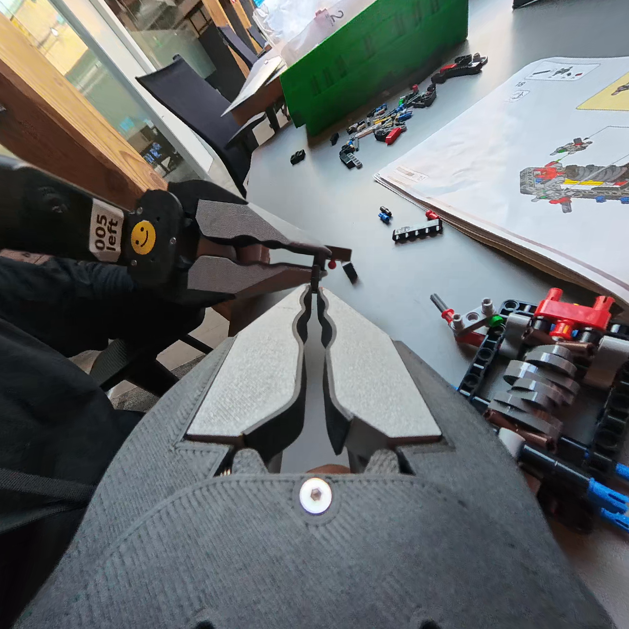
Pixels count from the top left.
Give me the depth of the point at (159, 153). 159.5 in
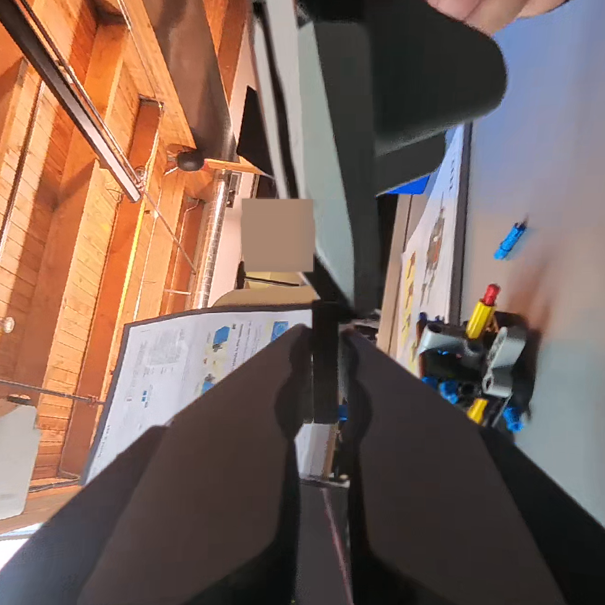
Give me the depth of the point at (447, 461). 3.3 in
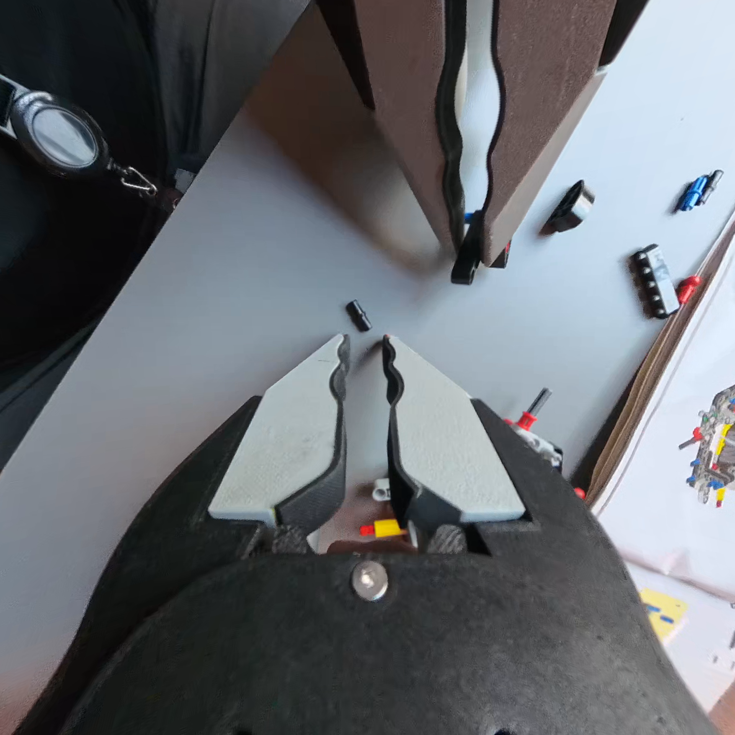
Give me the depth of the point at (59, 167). 5.6 in
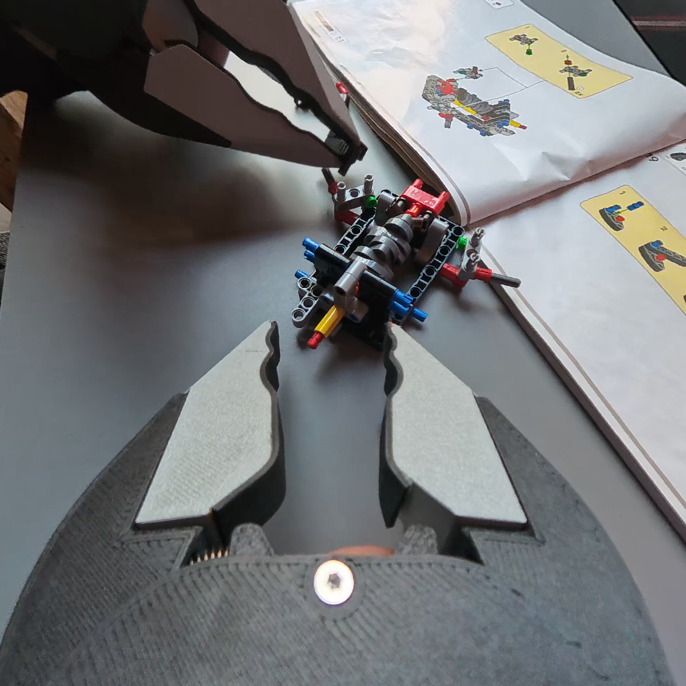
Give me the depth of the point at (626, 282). 7.4 in
